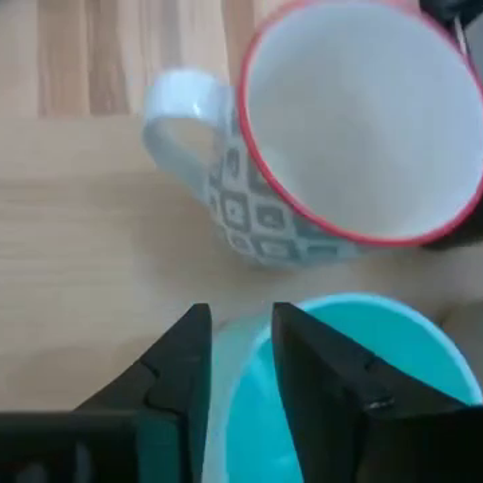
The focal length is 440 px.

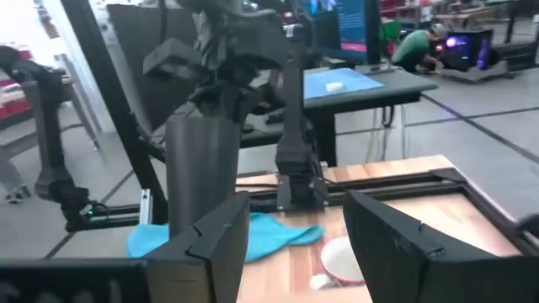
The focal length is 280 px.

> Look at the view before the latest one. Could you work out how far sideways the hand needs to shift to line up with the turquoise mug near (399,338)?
0.056 m to the right
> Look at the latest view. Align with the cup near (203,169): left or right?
left
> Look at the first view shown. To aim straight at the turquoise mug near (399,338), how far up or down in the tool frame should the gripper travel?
0.025 m down
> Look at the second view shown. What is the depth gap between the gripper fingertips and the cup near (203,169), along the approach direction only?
0.151 m
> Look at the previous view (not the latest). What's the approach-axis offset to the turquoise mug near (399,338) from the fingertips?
0.029 m
